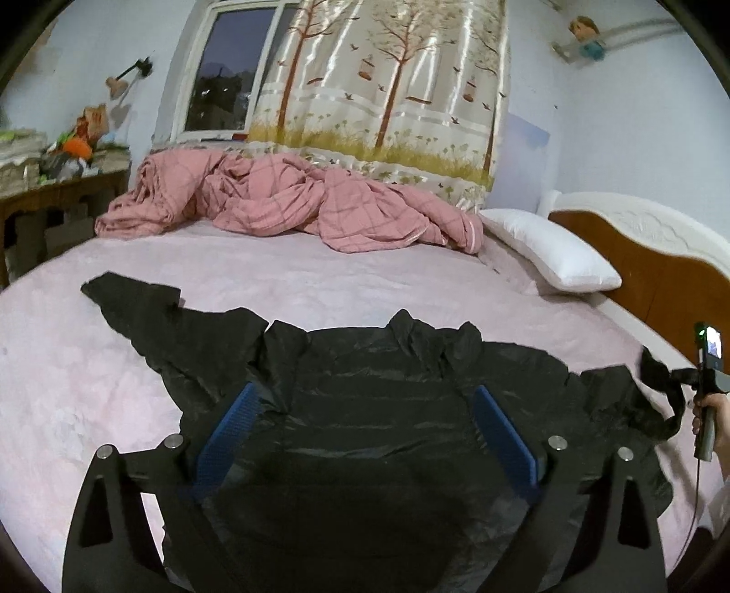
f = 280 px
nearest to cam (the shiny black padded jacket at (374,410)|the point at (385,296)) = shiny black padded jacket at (374,410)
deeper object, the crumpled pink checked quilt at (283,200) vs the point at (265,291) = crumpled pink checked quilt at (283,200)
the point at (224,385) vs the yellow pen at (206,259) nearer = No yellow pen in view.
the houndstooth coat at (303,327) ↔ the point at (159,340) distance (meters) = Houndstooth coat not visible.
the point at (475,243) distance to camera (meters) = 1.10
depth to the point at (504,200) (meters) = 1.27
